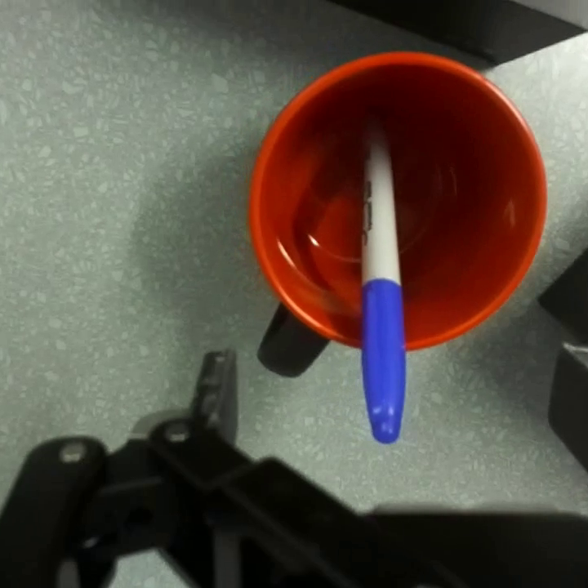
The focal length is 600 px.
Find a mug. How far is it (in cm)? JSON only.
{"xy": [464, 149], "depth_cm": 21.1}
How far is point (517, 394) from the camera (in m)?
0.284
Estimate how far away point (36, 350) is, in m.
0.289
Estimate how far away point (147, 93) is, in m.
0.257
